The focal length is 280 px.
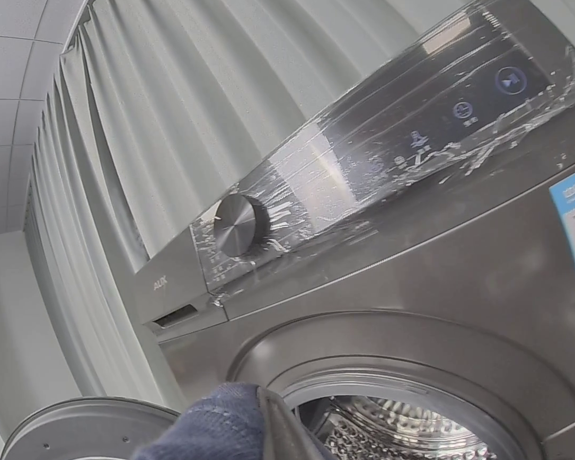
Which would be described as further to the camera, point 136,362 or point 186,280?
point 136,362

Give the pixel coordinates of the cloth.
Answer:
(208,442)

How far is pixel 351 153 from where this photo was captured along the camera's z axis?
0.201 meters

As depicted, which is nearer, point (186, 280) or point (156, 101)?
point (186, 280)

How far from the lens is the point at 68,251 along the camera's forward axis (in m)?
1.558

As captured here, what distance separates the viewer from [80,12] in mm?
1326

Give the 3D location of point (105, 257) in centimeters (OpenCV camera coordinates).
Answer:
(-92.4, 13.3, 121.4)

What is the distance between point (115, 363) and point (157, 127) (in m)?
1.418

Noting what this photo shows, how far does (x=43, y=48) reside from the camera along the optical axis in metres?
1.368

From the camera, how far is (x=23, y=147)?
1.916 meters

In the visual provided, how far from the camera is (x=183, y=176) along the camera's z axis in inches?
40.69

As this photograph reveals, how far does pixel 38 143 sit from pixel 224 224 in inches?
107.44

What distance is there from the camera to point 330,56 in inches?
28.64

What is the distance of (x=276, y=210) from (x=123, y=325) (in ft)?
4.592

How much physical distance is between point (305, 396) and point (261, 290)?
0.415 ft

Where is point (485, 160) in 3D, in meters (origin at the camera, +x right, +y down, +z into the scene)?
(0.125, -0.044, 0.155)

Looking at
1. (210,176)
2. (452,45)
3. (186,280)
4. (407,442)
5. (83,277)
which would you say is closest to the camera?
(452,45)

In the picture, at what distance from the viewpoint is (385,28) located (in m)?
0.636
